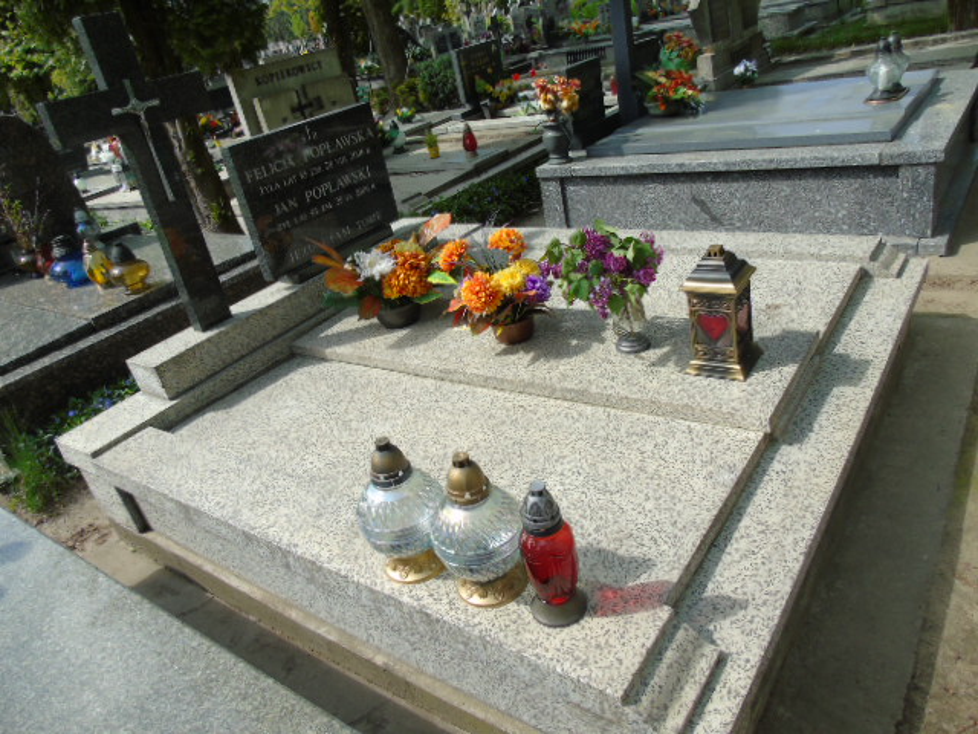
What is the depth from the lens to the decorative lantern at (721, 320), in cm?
172.6
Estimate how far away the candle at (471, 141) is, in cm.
525.0
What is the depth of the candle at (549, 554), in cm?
117.7
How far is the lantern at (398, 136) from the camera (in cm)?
532.4
